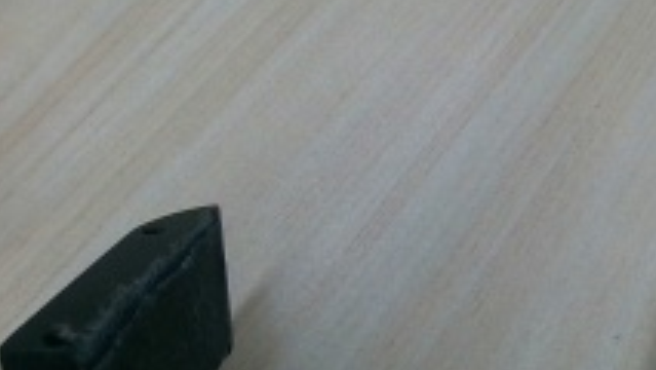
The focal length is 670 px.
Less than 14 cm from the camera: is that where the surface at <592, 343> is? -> Yes.
